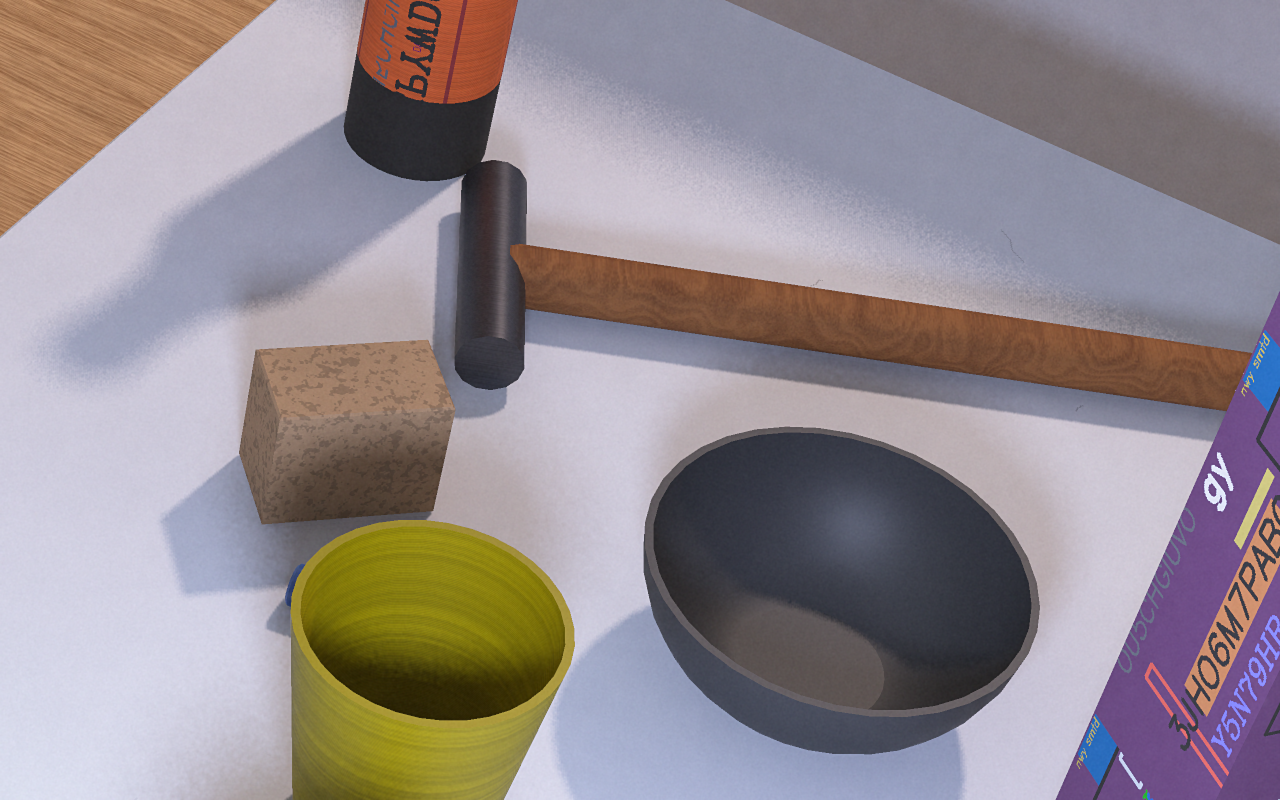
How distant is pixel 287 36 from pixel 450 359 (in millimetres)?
210

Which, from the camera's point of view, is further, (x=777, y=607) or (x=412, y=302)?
(x=412, y=302)

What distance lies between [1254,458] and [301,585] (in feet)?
0.946

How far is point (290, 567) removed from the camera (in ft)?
3.555

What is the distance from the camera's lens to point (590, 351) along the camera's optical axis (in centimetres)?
120.5

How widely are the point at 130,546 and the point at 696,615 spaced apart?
0.200 metres

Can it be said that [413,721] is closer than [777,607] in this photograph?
Yes

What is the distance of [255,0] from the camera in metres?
2.421

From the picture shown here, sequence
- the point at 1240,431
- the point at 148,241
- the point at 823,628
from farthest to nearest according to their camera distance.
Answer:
the point at 148,241, the point at 823,628, the point at 1240,431

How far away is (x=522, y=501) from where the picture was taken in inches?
44.61

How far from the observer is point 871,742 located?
3.366 feet

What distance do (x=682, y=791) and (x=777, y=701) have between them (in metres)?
0.054

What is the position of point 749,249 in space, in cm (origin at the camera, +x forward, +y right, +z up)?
(127.5, 4.5, 6.2)

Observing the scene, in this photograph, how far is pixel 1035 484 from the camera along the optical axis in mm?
1200

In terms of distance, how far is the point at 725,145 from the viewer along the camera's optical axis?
132.6cm

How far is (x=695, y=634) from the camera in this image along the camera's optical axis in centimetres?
102.2

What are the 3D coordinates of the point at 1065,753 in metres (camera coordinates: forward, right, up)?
(1.093, 0.151, -0.125)
